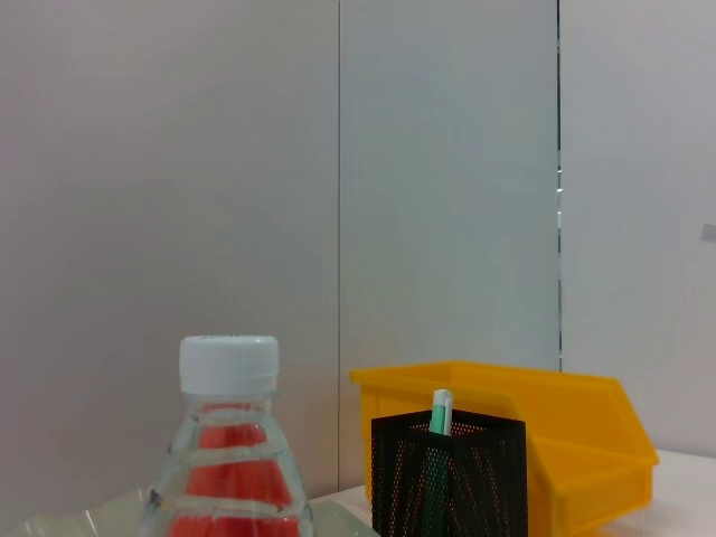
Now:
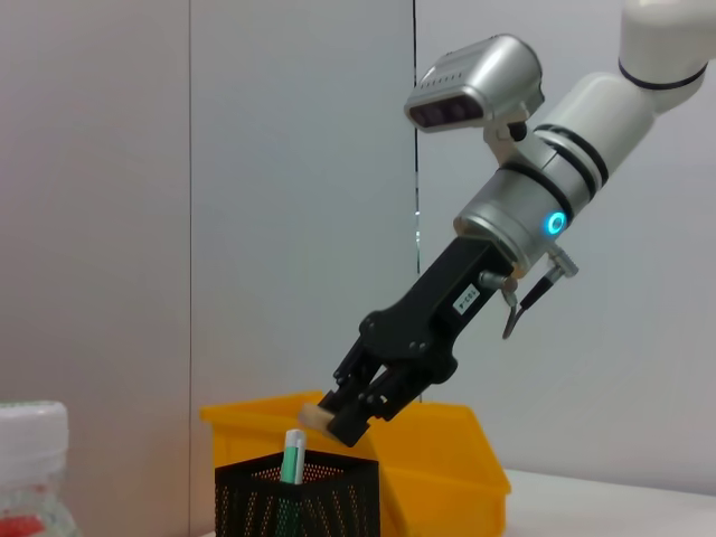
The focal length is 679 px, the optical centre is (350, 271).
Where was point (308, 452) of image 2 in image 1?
[455, 411]
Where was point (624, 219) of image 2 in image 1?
out of view
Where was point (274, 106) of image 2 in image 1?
[417, 84]
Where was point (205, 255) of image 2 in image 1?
[352, 229]
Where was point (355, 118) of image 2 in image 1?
[496, 91]
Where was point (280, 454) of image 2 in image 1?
[428, 412]
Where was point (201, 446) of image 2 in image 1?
[350, 406]
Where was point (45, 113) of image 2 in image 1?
[216, 100]
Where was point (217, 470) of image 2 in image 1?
[374, 421]
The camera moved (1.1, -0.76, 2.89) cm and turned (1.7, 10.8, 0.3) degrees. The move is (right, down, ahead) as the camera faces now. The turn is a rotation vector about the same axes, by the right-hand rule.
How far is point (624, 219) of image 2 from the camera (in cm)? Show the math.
Same point in image 1: out of view, so can't triangulate
Depth ≈ 81.8 cm
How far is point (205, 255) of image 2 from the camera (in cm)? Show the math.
Same point in image 1: (352, 229)
Lens distortion: small
Corrected for the turn = (352, 229) rotated by (-1.7, -10.8, -0.3) degrees = (222, 249)
Disparity in x = 222 - 205 = 17 px
Pixels from centre = 222 - 350 = -128 px
Depth = (focal length × move right - pixels from centre × move ahead) / disparity = (679 × 1.1 - (-128) × 2.89) / 17 = (746.9 - (-369.92)) / 17 = 1116.82 / 17 = 65.7 cm
